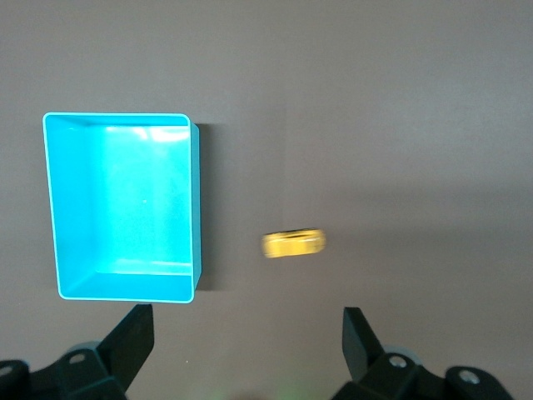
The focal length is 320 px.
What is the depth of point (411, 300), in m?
0.654
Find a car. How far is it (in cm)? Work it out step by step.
Position in the image: (294, 243)
Endpoints: (262, 246), (325, 239)
Size in pixels = √((325 - 262)² + (246 - 239)²) = 63 px
Physical size ≈ 12.4 cm
Depth = focal length · physical size / size in pixels = 320 · 12.4 / 63 = 63.0 cm
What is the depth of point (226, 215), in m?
0.634
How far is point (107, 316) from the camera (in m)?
0.672
